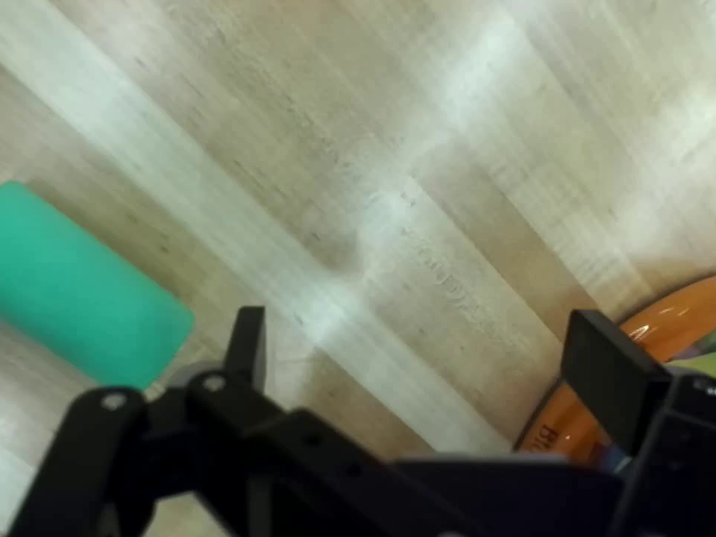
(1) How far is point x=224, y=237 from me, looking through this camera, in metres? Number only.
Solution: 0.210
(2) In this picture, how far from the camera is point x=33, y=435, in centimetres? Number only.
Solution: 19.8
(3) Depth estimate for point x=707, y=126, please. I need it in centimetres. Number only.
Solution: 28.4
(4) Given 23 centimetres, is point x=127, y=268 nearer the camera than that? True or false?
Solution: True.
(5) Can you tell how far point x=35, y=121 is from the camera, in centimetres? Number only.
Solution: 18.2
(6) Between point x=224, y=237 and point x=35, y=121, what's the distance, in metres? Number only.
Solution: 0.077
